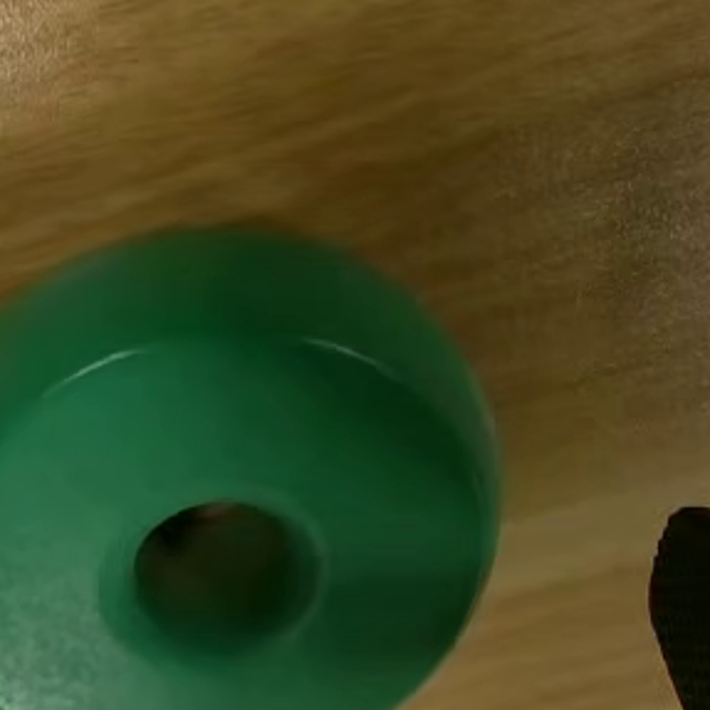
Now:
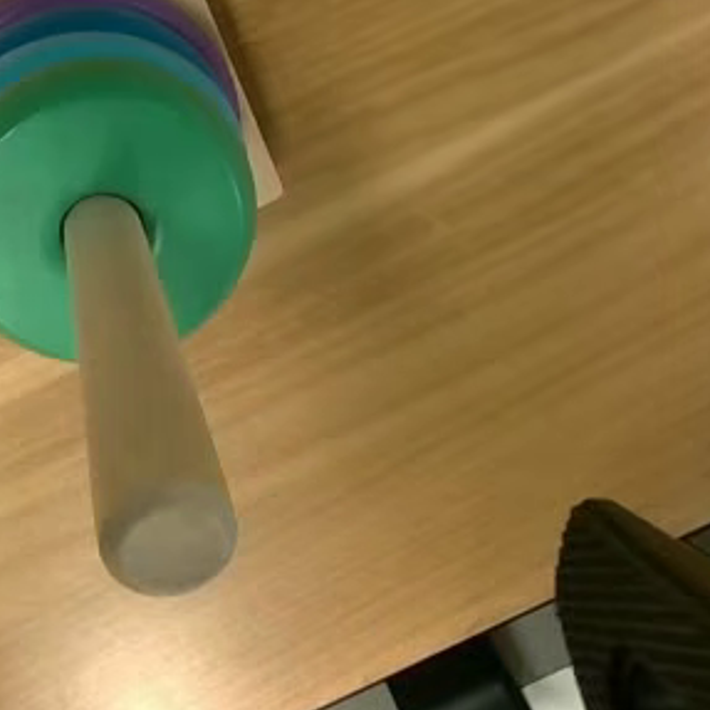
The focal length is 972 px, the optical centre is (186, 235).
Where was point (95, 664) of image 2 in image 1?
out of view
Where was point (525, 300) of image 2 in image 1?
out of view
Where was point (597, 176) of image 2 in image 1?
out of view
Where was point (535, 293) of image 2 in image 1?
out of view
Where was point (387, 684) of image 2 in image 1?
out of view
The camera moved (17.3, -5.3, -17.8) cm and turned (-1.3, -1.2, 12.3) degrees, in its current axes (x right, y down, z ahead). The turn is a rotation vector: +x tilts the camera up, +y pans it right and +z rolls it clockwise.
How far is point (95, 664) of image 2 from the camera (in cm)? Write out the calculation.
In image 1: out of view, so can't triangulate
Estimated depth: about 33.8 cm
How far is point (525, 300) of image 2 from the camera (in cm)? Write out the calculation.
In image 1: out of view, so can't triangulate
Estimated depth: about 31.2 cm
